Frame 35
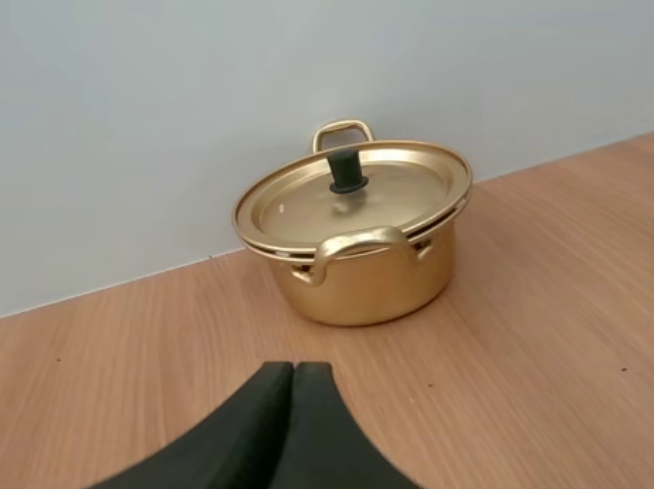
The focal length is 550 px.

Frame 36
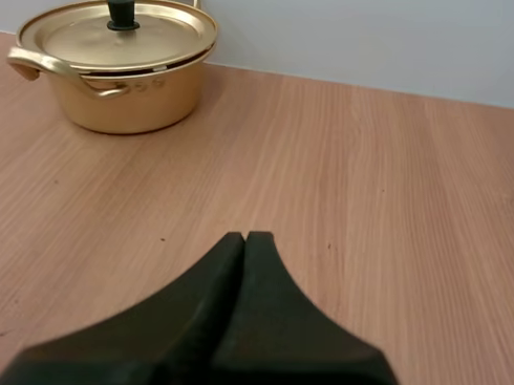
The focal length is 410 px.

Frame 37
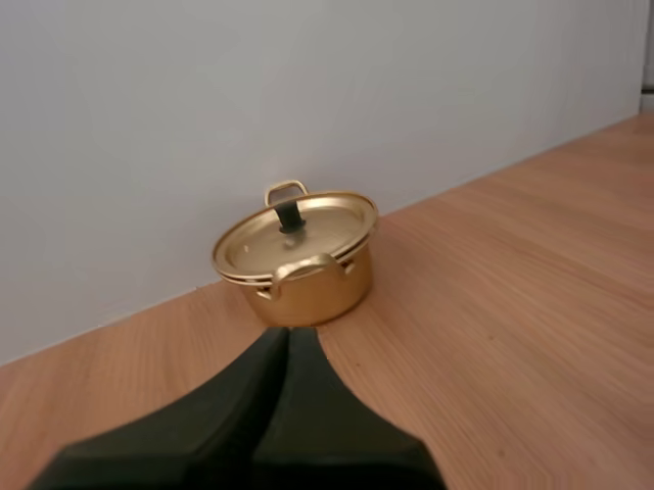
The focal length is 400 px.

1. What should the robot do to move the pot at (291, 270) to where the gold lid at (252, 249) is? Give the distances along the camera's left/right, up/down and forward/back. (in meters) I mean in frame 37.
0.047 metres to the left, 0.015 metres up and 0.087 metres forward.
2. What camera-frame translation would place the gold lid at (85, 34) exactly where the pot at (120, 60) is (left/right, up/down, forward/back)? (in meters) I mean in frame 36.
0.045 metres to the right, 0.030 metres down and 0.033 metres back.
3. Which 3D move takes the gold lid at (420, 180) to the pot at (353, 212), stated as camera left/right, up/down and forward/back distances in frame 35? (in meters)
0.046 metres to the left, 0.024 metres down and 0.028 metres back.
